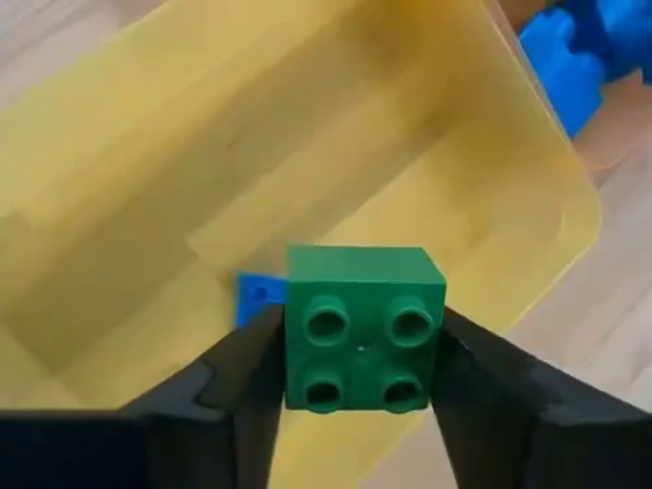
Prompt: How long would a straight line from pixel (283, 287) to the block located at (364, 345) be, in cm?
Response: 11.6 cm

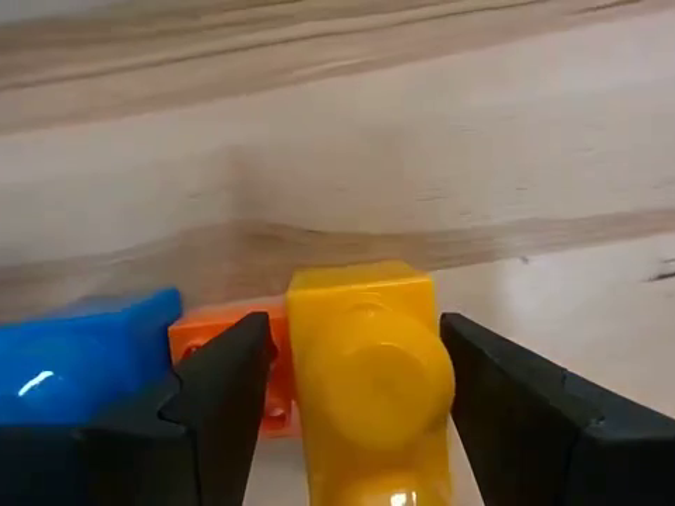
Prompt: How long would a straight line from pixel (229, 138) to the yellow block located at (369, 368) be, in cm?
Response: 7.9 cm

